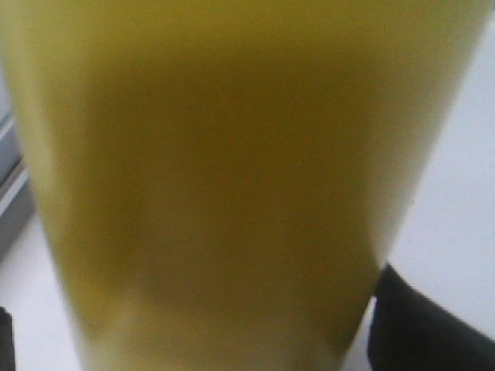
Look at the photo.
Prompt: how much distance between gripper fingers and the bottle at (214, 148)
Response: 6.3 cm

